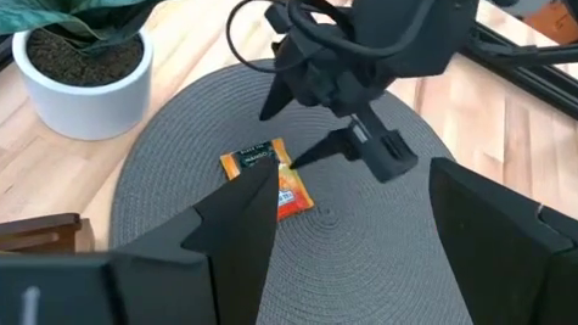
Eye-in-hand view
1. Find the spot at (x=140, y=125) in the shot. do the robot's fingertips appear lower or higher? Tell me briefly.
In the shot, the robot's fingertips appear lower than the spot at (x=140, y=125).
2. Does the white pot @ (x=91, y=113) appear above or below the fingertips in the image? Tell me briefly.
The white pot @ (x=91, y=113) appears above the fingertips in the image.
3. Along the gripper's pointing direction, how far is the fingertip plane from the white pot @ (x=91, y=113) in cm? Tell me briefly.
Estimated 19.1 cm.
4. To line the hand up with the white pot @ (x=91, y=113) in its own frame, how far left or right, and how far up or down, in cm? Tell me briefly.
Shift 19.1 cm to the left and 5.3 cm down.
